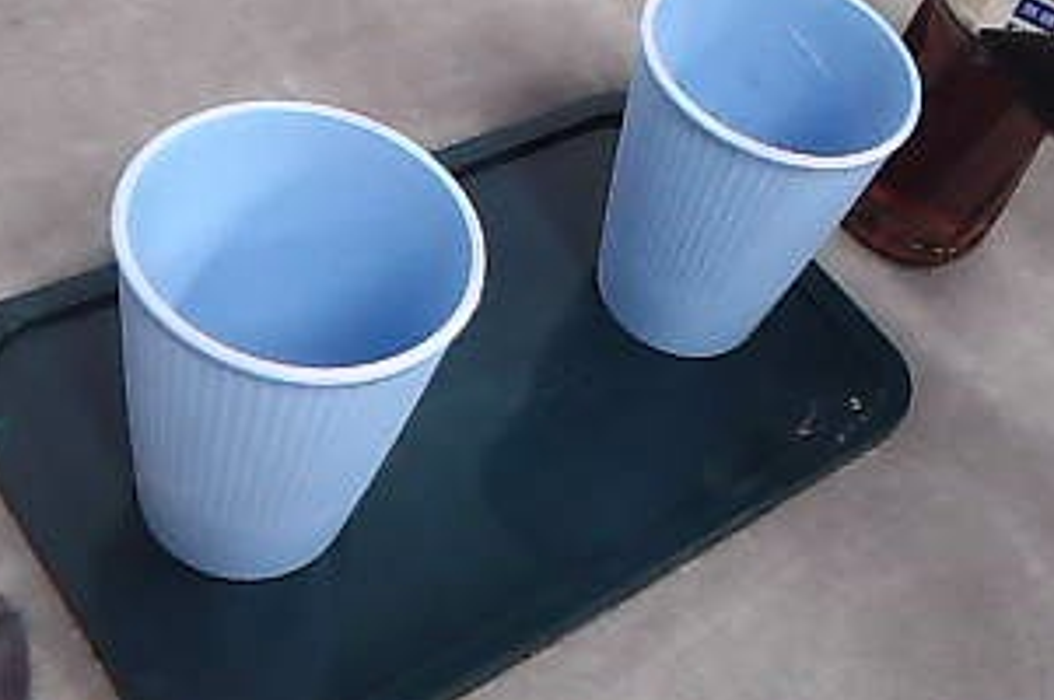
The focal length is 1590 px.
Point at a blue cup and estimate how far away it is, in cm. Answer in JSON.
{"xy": [299, 250], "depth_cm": 40.7}
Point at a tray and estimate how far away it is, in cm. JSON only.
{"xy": [572, 460], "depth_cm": 47.2}
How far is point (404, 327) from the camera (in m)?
0.39
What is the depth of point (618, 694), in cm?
43.1
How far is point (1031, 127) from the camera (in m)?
0.53
